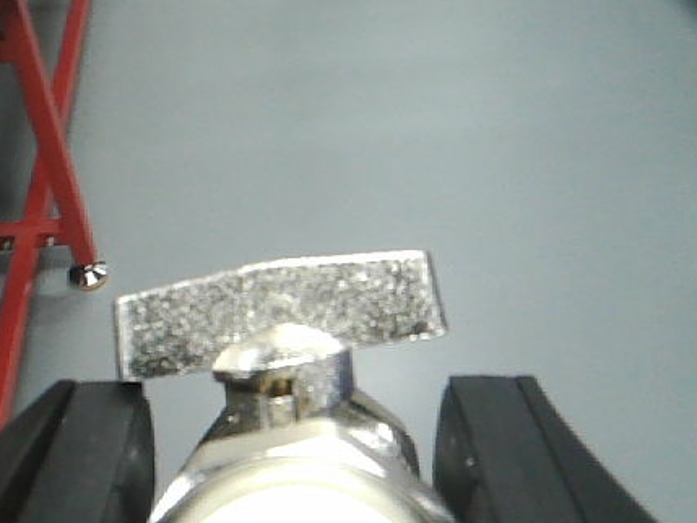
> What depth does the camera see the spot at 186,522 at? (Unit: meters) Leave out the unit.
0.101
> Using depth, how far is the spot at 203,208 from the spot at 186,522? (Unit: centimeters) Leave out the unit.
166.4
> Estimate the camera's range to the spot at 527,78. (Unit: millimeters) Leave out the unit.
2098
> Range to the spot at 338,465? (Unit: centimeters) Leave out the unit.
10.7
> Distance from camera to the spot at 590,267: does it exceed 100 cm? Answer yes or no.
Yes.
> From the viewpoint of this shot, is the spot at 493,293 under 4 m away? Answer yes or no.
Yes.
